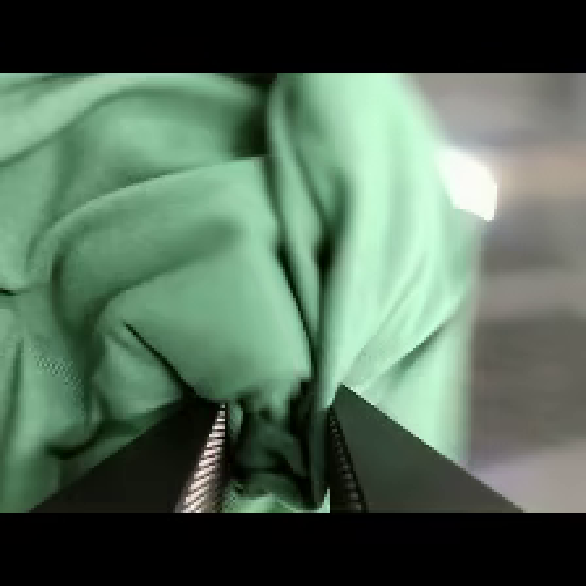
The spot at pixel <474, 116> sits 0.25 meters from the camera.
Taking depth into account, the spot at pixel <514, 446> and the spot at pixel <511, 92> are 0.14 meters apart.
The spot at pixel <527, 459> lies at a distance from the spot at pixel <474, 116> of about 0.14 meters.
The distance between the lens and the spot at pixel <514, 446> is 0.26 meters.
The depth of the spot at pixel <516, 111> is 0.25 meters.
